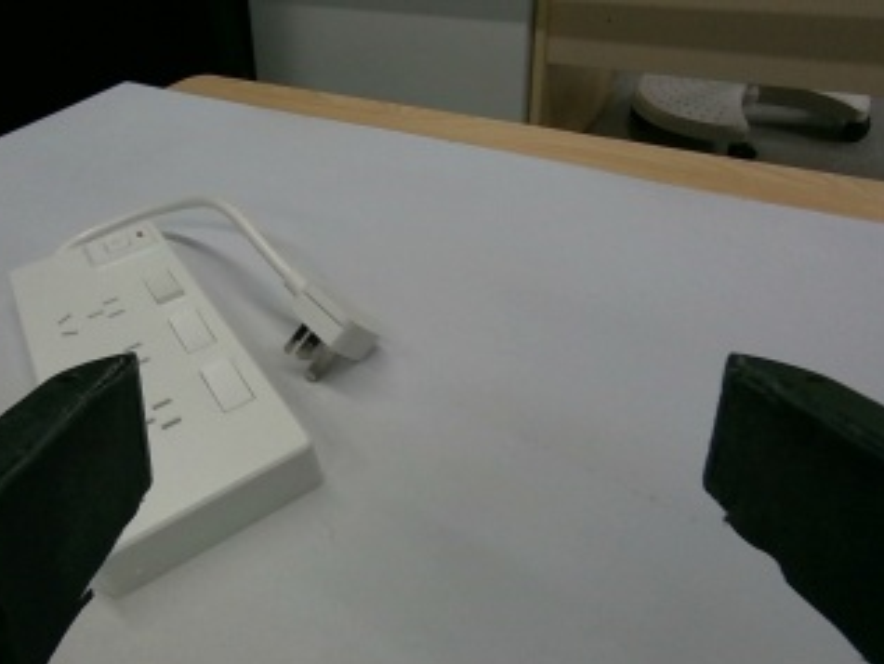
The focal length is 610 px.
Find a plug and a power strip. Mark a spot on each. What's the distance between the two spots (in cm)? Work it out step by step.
Plug: pixel (333, 336), depth ≈ 26.2 cm
Power strip: pixel (110, 297), depth ≈ 30.8 cm
Gap in the image plane ≈ 11.8 cm
Depth gap = 30.8 - 26.2 = 4.6 cm
Total distance = √(gap in the image plane² + depth gap²) = √(11.8² + 4.6²) = 12.7 cm
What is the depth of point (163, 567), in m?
0.214
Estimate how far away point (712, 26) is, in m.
1.159
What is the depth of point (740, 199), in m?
0.364
